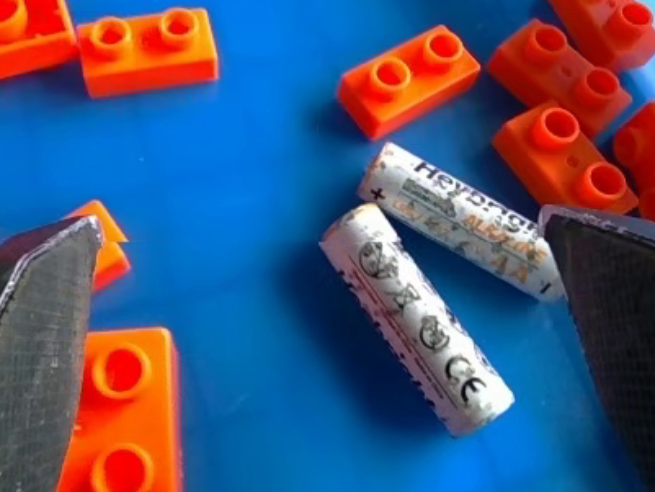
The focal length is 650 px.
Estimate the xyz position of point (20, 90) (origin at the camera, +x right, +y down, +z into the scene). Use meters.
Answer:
(-0.070, -0.036, 0.140)

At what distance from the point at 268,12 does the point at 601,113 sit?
0.268 ft

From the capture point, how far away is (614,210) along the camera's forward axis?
0.462 feet

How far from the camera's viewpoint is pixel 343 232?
0.13 m

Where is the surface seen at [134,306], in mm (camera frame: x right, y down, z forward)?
(-39, 12, 128)

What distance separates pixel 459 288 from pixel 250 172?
0.168 ft

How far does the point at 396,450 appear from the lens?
0.13m

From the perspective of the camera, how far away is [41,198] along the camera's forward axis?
13.2 centimetres

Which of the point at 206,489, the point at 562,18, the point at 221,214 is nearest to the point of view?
the point at 206,489

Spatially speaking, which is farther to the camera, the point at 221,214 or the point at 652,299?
the point at 221,214

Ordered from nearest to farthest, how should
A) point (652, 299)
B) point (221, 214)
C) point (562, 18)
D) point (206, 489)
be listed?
point (652, 299) < point (206, 489) < point (221, 214) < point (562, 18)

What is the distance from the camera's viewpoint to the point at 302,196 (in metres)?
0.14

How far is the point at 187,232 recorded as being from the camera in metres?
0.14

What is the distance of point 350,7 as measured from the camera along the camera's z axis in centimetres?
16.4

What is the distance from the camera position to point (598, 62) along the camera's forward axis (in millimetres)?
161

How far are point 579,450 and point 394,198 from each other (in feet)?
0.19

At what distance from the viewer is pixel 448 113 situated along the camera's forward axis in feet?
0.51

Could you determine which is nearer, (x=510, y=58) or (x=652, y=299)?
(x=652, y=299)

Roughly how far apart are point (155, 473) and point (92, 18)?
10.7 centimetres

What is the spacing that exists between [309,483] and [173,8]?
103 mm

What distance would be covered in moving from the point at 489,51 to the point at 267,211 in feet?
0.23

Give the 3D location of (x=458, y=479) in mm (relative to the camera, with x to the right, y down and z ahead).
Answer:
(24, 43, 125)

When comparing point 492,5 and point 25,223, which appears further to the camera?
point 492,5
